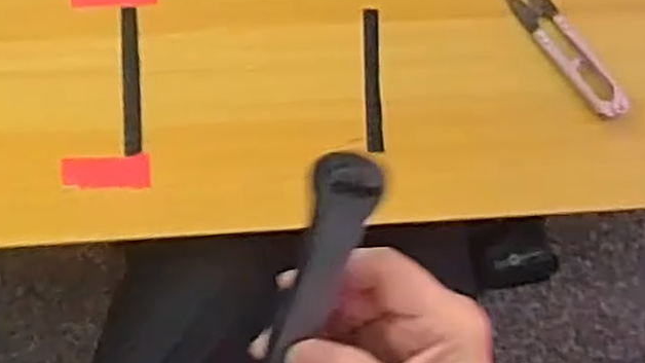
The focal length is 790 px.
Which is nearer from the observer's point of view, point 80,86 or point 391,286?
point 391,286

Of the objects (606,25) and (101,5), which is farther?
(606,25)

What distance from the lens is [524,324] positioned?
108.2 centimetres

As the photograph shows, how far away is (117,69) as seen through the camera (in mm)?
441

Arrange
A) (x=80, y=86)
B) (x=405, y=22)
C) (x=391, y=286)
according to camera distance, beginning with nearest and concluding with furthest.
1. (x=391, y=286)
2. (x=80, y=86)
3. (x=405, y=22)

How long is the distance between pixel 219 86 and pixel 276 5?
0.060m

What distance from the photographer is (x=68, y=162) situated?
1.385 ft

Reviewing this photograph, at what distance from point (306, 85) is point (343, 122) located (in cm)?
3.1

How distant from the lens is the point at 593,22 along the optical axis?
1.736ft

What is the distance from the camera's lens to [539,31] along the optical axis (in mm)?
502

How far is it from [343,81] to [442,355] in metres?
0.195

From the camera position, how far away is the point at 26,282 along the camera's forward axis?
0.953 metres

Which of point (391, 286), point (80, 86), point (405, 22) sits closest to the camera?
point (391, 286)

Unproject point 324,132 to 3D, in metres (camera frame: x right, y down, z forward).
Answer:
(0.000, -0.028, 0.463)

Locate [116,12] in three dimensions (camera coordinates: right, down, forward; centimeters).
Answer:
(-11.7, -9.5, 44.5)

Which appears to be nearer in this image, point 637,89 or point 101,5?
point 101,5

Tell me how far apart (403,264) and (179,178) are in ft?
0.525

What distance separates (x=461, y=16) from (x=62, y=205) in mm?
262

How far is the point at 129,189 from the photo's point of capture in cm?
43.2

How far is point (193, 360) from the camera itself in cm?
46.7

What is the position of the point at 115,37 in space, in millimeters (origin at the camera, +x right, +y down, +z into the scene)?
(-117, -81, 444)

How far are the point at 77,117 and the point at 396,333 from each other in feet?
0.702

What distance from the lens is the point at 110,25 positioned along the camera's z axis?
1.456ft
